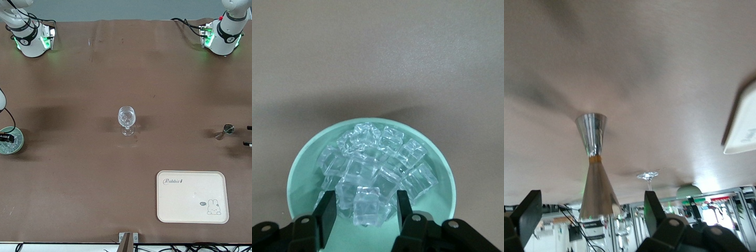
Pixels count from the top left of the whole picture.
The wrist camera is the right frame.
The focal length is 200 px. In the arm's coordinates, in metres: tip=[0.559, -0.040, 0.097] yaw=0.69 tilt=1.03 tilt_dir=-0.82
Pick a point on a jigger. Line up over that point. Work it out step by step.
Jigger: at (592, 167)
Where the gripper would land: (582, 98)
Gap right in the image ≈ 0.001 m
Gap up in the image ≈ -0.050 m
Image right, in the arm's axes = (cos(yaw), sin(yaw)) = (cos(0.69), sin(0.69)) = (0.771, 0.637)
Image up, in the arm's axes = (-sin(yaw), cos(yaw)) = (-0.637, 0.771)
Move = gap right * image right + gap up * image up = 0.001 * (0.771, 0.637) + (-0.050) * (-0.637, 0.771) = (0.033, -0.038) m
Goal = tip + move = (0.559, -0.040) + (0.033, -0.038) = (0.592, -0.078) m
Length of the move = sqrt(0.033^2 + (-0.038)^2) = 0.050 m
Lined up to begin with (within 0.02 m)? 0.050 >= 0.02, so no
